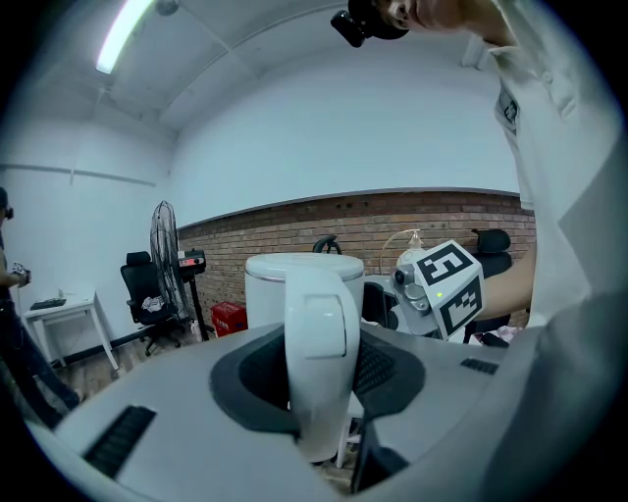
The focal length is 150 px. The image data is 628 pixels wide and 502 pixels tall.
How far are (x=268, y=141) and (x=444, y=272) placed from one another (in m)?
1.361

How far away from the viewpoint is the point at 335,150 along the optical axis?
864 millimetres

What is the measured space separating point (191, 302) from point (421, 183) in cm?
287.6

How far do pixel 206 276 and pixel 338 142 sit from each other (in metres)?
1.928

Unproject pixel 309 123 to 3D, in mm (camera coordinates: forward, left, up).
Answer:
(897, 53, 938)

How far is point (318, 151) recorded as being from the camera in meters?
0.898

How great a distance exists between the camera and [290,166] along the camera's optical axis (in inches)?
37.95

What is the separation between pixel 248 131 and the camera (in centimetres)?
106.3

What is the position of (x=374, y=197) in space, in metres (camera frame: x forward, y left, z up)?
(0.940, -0.390, 0.358)

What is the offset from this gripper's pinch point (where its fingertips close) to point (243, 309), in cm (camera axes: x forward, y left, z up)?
(116.4, 70.0, -51.0)

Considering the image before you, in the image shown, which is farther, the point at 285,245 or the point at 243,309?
the point at 243,309

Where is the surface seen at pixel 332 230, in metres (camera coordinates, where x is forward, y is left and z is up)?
(1.046, -0.109, 0.138)

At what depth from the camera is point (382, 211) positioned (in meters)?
0.933

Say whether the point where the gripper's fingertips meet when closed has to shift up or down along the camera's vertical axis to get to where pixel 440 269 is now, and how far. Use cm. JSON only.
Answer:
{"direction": "up", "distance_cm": 3.2}

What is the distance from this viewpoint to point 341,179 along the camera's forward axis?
0.868 m

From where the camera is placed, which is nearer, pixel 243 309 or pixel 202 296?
pixel 243 309

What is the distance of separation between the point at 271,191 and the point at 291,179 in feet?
0.592

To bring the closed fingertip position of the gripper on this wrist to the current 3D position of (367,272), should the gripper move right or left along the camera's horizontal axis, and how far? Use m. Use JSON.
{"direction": "right", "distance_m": 0.342}

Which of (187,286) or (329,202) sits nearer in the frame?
(329,202)

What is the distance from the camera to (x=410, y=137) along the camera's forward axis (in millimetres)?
713

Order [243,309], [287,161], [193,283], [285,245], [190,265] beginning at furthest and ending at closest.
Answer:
[243,309] → [285,245] → [287,161] → [193,283] → [190,265]

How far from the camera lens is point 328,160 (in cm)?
88.4

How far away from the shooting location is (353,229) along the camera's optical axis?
100.1 cm

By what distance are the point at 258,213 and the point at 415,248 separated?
1194 millimetres

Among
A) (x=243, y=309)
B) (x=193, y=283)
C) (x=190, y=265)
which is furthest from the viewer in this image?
(x=243, y=309)

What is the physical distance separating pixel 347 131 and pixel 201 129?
189.9cm

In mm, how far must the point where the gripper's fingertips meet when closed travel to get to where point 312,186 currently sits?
945
